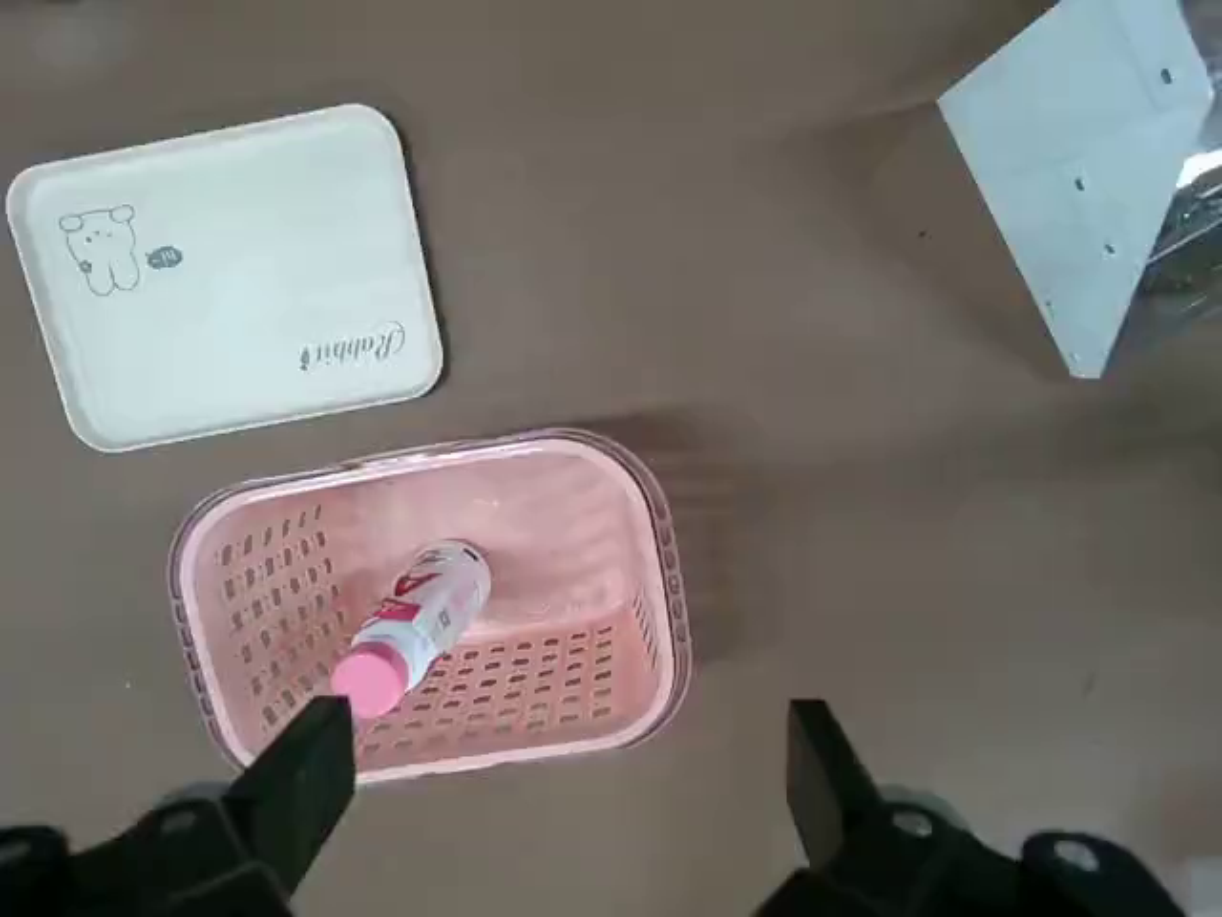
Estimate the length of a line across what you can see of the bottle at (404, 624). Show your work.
Actual size ≈ 4.9 cm
Opposite edges: (378, 604), (441, 653)
Size in the image = sqrt((441 - 378)^2 + (653 - 604)^2) = 80 px
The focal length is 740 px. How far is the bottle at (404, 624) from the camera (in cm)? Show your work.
Distance = focal length * actual size / size in the image = 740 * 4.9 / 80 = 45.3 cm
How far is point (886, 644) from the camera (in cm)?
61.0
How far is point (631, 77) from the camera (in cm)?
54.5
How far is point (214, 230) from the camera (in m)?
0.566
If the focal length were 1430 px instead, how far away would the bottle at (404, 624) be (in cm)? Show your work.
Distance = focal length * actual size / size in the image = 1430 * 4.9 / 80 = 87.6 cm
